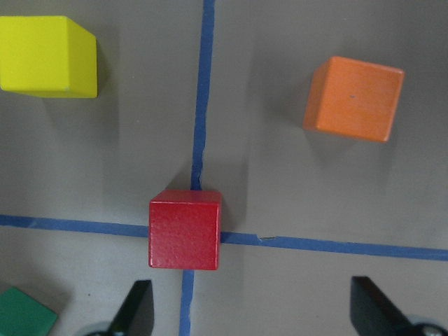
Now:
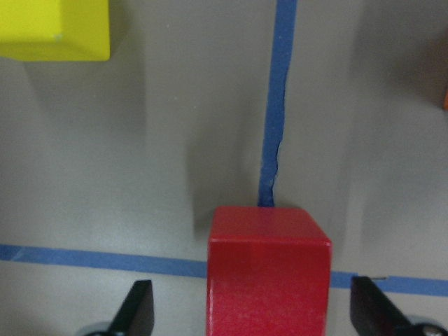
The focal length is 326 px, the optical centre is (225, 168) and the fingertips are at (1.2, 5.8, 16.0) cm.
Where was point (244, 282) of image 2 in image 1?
[170, 226]
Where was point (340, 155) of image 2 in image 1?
[241, 157]
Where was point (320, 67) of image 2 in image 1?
[227, 103]
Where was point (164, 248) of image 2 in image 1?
[130, 218]
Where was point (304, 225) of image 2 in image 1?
[211, 197]
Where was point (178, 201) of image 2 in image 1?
[139, 187]
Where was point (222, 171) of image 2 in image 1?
[167, 167]
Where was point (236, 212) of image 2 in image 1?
[174, 192]
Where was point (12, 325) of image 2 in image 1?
[26, 273]
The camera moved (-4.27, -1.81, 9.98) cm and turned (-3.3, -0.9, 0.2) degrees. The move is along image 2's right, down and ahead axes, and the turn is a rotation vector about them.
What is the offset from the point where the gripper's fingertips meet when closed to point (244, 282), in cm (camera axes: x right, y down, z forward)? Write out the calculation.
In image 1: (170, 226)
Lens distortion: small
With the camera's turn undone = (170, 226) rotated by (3.3, 0.9, -0.2) degrees = (176, 207)
Disparity in y = 207 - 282 = -75 px
Pixels from centre = 207 - 168 = 39 px
Depth = (focal length × move down - pixels from centre × move ahead) / disparity = (326 × (-1.81) - 39 × 9.98) / (-75) = (-590.06 - 389.22) / (-75) = -979.28 / (-75) = 13.1 cm
Right of the camera = (x - centre x) × depth / focal length = (244 - 225) × 13.1 / 326 = 0.8 cm
Down from the camera = (y - centre y) × depth / focal length = (282 - 168) × 13.1 / 326 = 4.6 cm
From the fingertips = (right, down, depth) - fingertips = (0.8, 4.6, 13.1) - (1.2, 5.8, 16.0) = (-0.4, -1.2, -2.9) cm
Between the fingers? maybe
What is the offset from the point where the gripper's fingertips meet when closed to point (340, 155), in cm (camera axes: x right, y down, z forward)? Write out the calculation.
In image 1: (241, 157)
Lens distortion: small
With the camera's turn undone = (241, 157) rotated by (3.3, 0.9, -0.2) degrees = (246, 138)
Disparity in x = 246 - 340 = -94 px
Pixels from centre = 246 - 225 = 21 px
Depth = (focal length × move right - pixels from centre × move ahead) / disparity = (326 × (-4.27) - 21 × 9.98) / (-94) = (-1392.02 - 209.58) / (-94) = -1601.6 / (-94) = 17.0 cm
Right of the camera = (x - centre x) × depth / focal length = (340 - 225) × 17.0 / 326 = 6.0 cm
Down from the camera = (y - centre y) × depth / focal length = (155 - 168) × 17.0 / 326 = -0.7 cm
From the fingertips = (right, down, depth) - fingertips = (6.0, -0.7, 17.0) - (1.2, 5.8, 16.0) = (4.8, -6.5, 1.0) cm
Between the fingers? no
